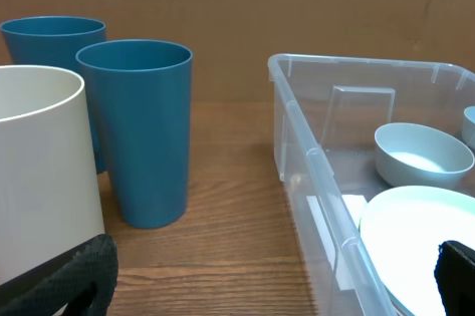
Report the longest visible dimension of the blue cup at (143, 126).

around 180 millimeters

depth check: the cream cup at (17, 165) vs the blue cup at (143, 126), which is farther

That's the blue cup.

